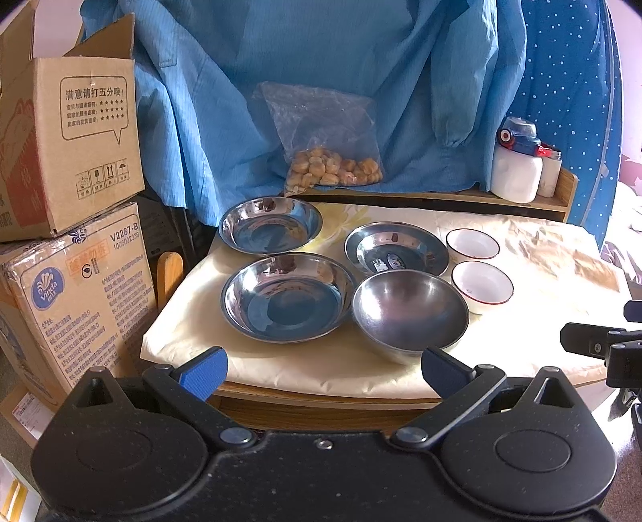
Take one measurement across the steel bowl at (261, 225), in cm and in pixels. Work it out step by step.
Real span ≈ 16.8 cm
Edge pixels: (219, 226), (322, 226)
Span in pixels = 322 - 219 = 103 px
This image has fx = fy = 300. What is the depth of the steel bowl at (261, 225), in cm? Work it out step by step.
Depth = focal length * real span / span in pixels = 300 * 16.8 / 103 = 48.9 cm
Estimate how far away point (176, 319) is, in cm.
33.3
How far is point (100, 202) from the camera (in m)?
0.284
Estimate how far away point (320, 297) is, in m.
0.380
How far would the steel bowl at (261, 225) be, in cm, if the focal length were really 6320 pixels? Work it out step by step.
Depth = focal length * real span / span in pixels = 6320 * 16.8 / 103 = 1030.8 cm
